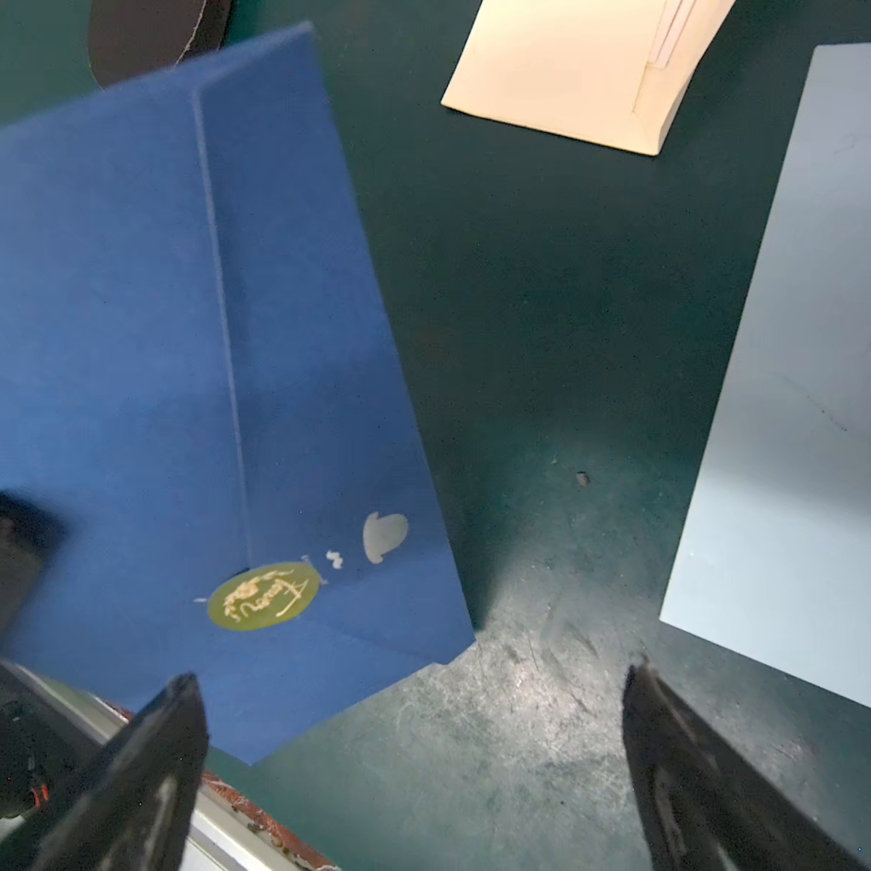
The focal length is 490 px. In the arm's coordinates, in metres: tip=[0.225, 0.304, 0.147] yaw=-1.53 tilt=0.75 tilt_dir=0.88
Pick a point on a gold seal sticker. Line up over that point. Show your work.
Gold seal sticker: pixel (264, 596)
Spot straight below the gripper: (587, 561)
Gap right in the image ≈ -0.068 m
Gap up in the image ≈ 0.002 m
Image right, in the arm's axes = (cos(yaw), sin(yaw)) = (cos(-1.53), sin(-1.53)) = (0.041, -0.999)
Image up, in the arm's axes = (-sin(yaw), cos(yaw)) = (0.999, 0.041)
Move = gap right * image right + gap up * image up = -0.068 * (0.041, -0.999) + 0.002 * (0.999, 0.041) = (-0.001, 0.068) m
Target = tip + move = (0.225, 0.304) + (-0.001, 0.068) = (0.224, 0.372) m
Length of the move = sqrt((-0.001)^2 + 0.068^2) = 0.068 m
Lined up to begin with (within 0.02 m)? 0.068 >= 0.02, so no
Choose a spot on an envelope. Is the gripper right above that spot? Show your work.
Envelope: pixel (35, 340)
Spot straight below the gripper: (587, 561)
Gap right in the image ≈ -0.046 m
Gap up in the image ≈ 0.064 m
Image right, in the arm's axes = (cos(yaw), sin(yaw)) = (cos(-1.53), sin(-1.53)) = (0.041, -0.999)
Image up, in the arm's axes = (-sin(yaw), cos(yaw)) = (0.999, 0.041)
Move = gap right * image right + gap up * image up = -0.046 * (0.041, -0.999) + 0.064 * (0.999, 0.041) = (0.062, 0.049) m
Target = tip + move = (0.225, 0.304) + (0.062, 0.049) = (0.287, 0.353) m
Length of the move = sqrt(0.062^2 + 0.049^2) = 0.079 m
Lined up (within 0.02 m)? 0.079 >= 0.02, so no
